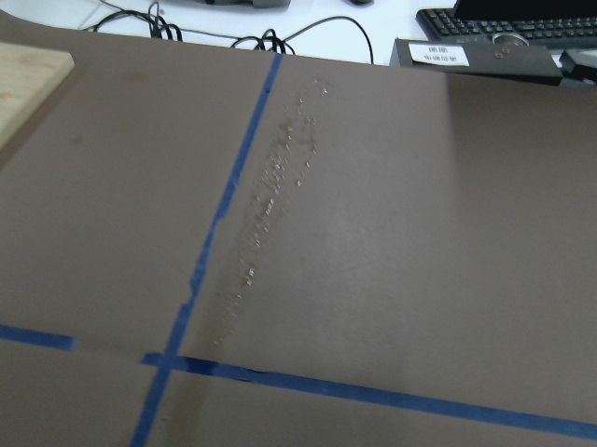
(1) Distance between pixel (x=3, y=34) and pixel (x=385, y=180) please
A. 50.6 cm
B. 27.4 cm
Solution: A
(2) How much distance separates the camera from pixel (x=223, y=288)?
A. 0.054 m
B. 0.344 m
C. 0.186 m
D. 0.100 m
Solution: B
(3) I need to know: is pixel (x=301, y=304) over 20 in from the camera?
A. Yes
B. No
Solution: B
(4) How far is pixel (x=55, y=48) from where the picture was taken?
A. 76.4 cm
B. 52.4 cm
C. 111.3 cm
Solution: B
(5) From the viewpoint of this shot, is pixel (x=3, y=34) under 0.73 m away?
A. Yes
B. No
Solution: A
